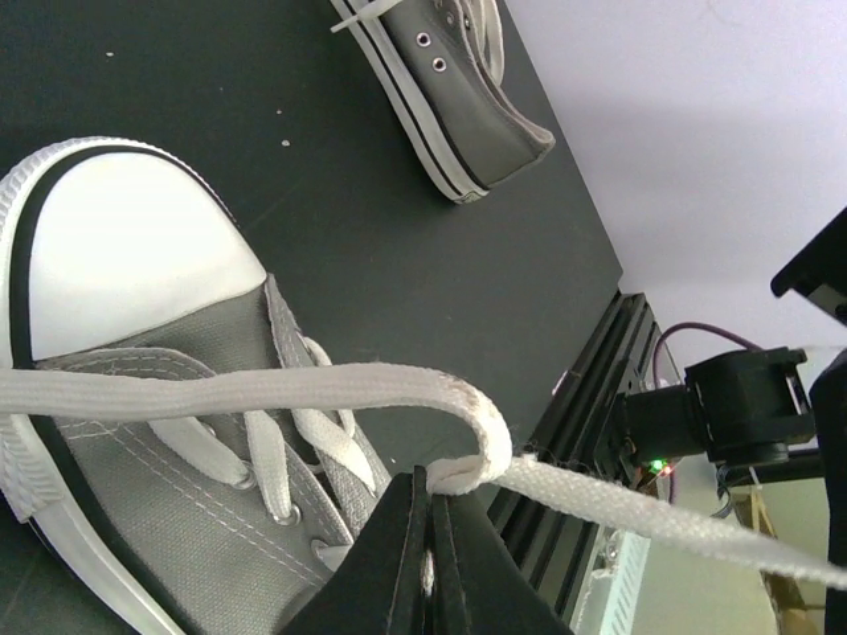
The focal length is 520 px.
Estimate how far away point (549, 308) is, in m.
0.456
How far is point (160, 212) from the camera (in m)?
0.147
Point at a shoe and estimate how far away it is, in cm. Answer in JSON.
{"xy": [433, 52], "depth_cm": 32.0}
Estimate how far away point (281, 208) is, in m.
0.239
